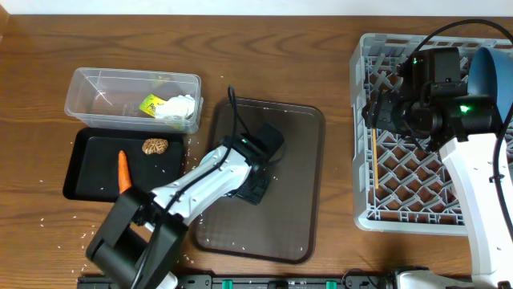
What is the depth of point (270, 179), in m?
0.783
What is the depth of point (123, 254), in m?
0.455
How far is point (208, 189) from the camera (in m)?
0.514
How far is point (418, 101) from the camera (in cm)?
57.8
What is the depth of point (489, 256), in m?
0.412
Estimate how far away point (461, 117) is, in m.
0.462
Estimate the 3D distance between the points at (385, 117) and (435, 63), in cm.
14.5
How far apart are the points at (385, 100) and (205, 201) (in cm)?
35.8
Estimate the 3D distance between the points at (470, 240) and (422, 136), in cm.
24.4
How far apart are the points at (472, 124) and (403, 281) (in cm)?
33.8
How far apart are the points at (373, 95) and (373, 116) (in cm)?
3.9
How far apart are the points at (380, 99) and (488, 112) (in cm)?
20.0
